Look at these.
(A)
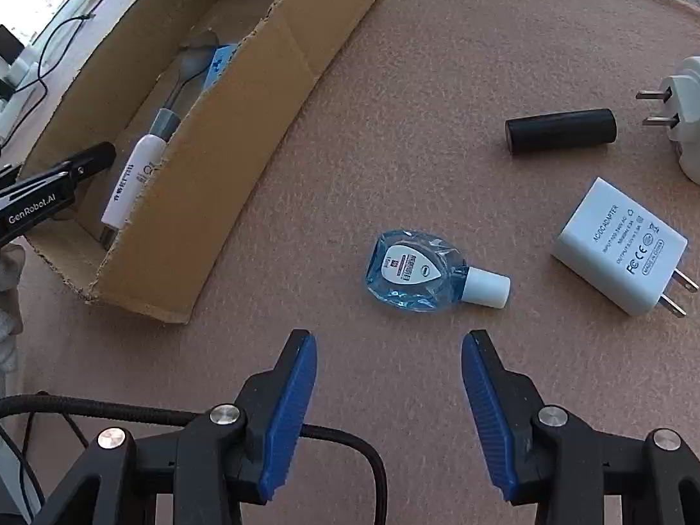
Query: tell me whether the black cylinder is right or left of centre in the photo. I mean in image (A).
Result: Right
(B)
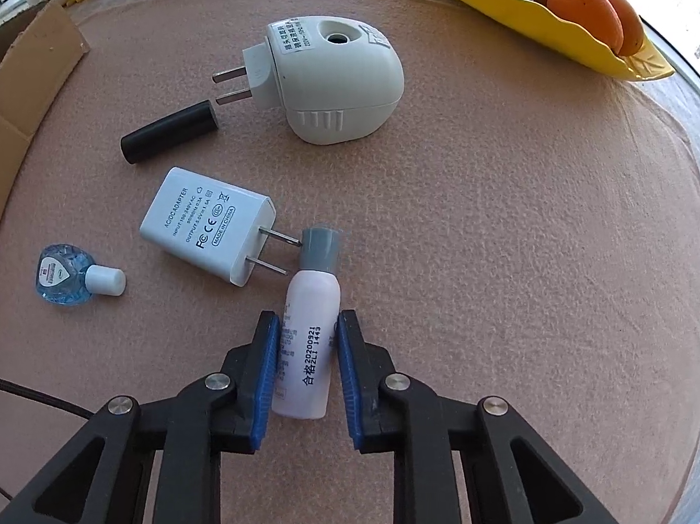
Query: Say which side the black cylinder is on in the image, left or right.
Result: Left
